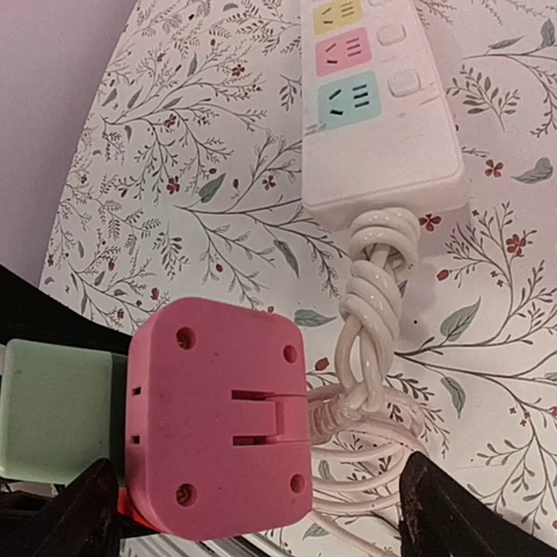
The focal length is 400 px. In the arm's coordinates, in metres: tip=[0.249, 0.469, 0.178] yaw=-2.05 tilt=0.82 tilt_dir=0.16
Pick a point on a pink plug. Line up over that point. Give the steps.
Pink plug: at (219, 447)
Spot straight below the gripper: (270, 474)
Error right in the image ≈ -0.008 m
Error up in the image ≈ 0.008 m
Image right, in the arm's axes = (cos(yaw), sin(yaw)) = (cos(-2.05), sin(-2.05)) = (-0.461, -0.887)
Image up, in the arm's axes = (-sin(yaw), cos(yaw)) = (0.887, -0.461)
Move = error right * image right + error up * image up = -0.008 * (-0.461, -0.887) + 0.008 * (0.887, -0.461) = (0.011, 0.003) m
Goal = tip + move = (0.249, 0.469) + (0.011, 0.003) = (0.260, 0.472) m
Length of the move = sqrt(0.011^2 + 0.003^2) = 0.011 m
Lined up before the move (within 0.02 m)? 0.011 < 0.02, so yes
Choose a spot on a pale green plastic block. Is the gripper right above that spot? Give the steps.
Pale green plastic block: at (62, 399)
Spot straight below the gripper: (270, 474)
Error right in the image ≈ -0.046 m
Error up in the image ≈ 0.019 m
Image right, in the arm's axes = (cos(yaw), sin(yaw)) = (cos(-2.05), sin(-2.05)) = (-0.461, -0.887)
Image up, in the arm's axes = (-sin(yaw), cos(yaw)) = (0.887, -0.461)
Move = error right * image right + error up * image up = -0.046 * (-0.461, -0.887) + 0.019 * (0.887, -0.461) = (0.038, 0.032) m
Goal = tip + move = (0.249, 0.469) + (0.038, 0.032) = (0.287, 0.501) m
Length of the move = sqrt(0.038^2 + 0.032^2) = 0.050 m
Lined up (within 0.02 m)? 0.050 >= 0.02, so no
